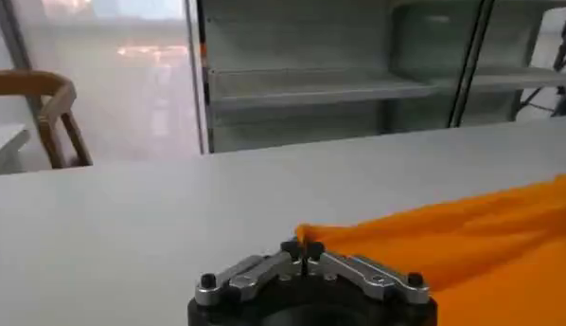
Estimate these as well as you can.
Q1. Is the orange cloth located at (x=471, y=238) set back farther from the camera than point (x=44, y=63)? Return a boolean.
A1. false

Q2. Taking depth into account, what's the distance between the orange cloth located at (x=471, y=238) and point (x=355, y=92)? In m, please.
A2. 0.932 m

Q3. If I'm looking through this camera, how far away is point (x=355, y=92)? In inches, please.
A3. 46.1 in

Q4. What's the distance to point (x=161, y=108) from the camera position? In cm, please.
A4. 154.6 cm

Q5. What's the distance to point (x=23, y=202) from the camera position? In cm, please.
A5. 36.6 cm

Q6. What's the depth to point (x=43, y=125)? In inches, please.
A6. 35.6 in

